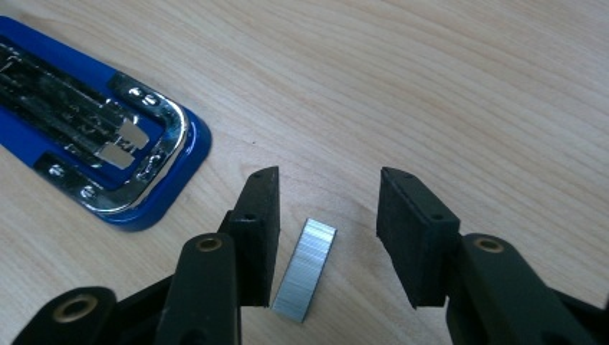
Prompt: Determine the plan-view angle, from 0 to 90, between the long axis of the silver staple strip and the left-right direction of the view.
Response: ~68°

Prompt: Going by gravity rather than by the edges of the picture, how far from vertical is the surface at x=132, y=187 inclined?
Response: ~86°

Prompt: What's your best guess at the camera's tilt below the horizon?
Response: ~71°

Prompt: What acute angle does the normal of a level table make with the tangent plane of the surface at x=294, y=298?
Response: ~89°

